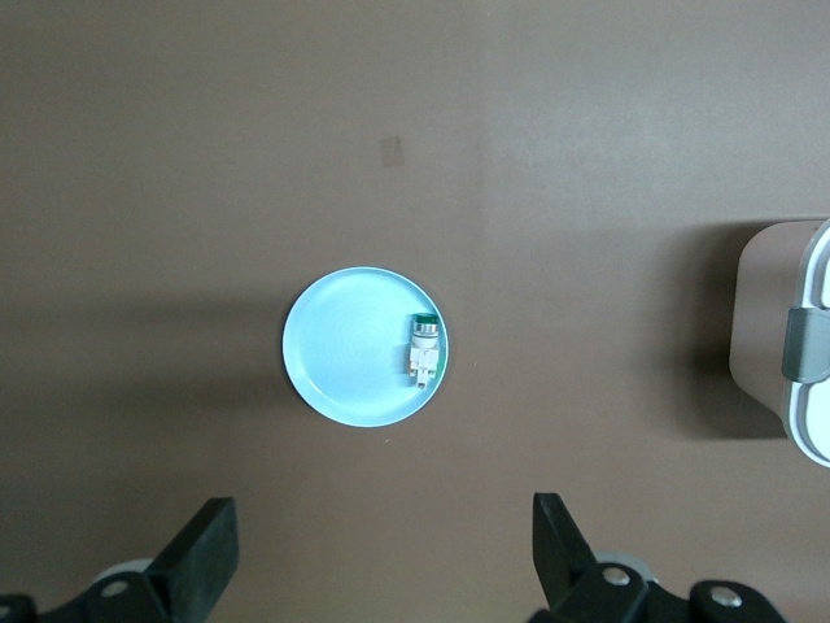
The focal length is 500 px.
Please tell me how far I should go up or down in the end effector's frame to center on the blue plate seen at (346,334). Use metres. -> 0.007 m up
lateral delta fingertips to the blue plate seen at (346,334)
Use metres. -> 0.073 m left
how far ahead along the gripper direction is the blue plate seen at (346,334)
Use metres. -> 0.411 m
